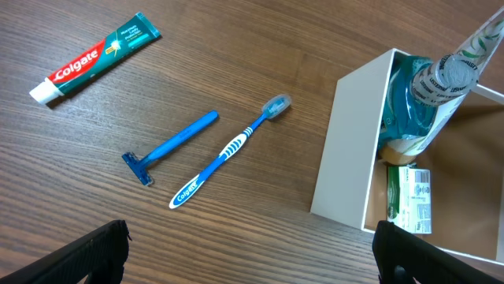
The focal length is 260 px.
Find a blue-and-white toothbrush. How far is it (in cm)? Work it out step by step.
Position in the image: (279, 102)
Endpoints: (169, 205), (287, 95)
Apparent span = √((287 − 169)² + (205 − 95)²) = 161 px
True span ≈ 18.7 cm
Depth = focal length × true span ÷ apparent span = 260 × 18.7 ÷ 161 = 30.2 cm
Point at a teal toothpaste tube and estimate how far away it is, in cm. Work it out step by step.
Position in the image: (137, 32)
Endpoints: (32, 96), (150, 23)
Apparent span = √((150 − 32)² + (96 − 23)²) = 139 px
True span ≈ 14.2 cm
Depth = focal length × true span ÷ apparent span = 260 × 14.2 ÷ 139 = 26.6 cm
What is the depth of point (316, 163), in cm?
33.5
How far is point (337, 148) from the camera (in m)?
0.304
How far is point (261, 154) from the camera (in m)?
0.317
